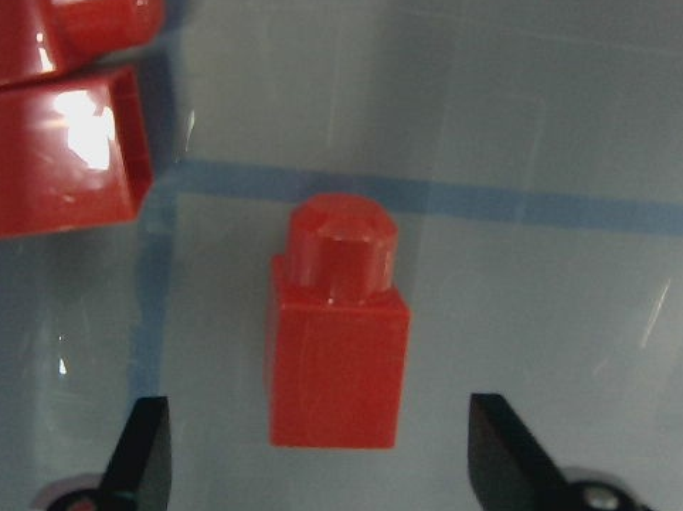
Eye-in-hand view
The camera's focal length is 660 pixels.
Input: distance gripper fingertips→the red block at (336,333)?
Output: Around 0.026 metres to the red block at (336,333).
